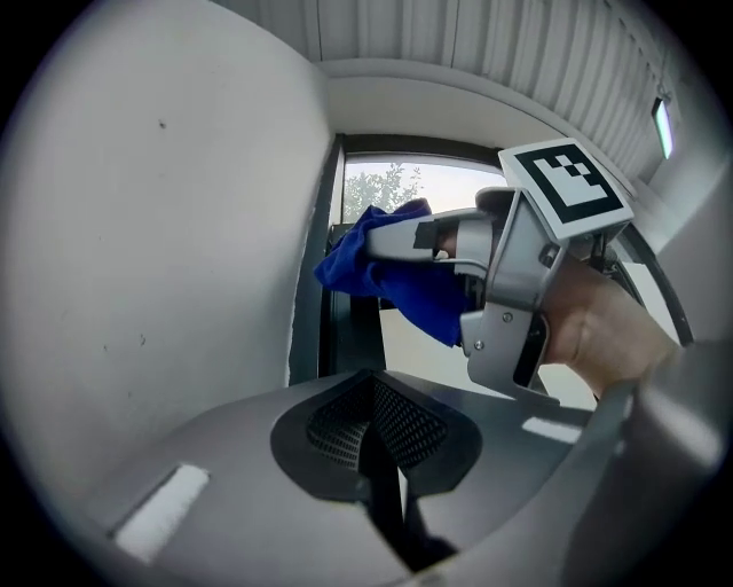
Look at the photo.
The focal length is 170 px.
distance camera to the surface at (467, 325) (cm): 9
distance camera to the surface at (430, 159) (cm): 78
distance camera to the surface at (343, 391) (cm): 8
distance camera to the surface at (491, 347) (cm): 8
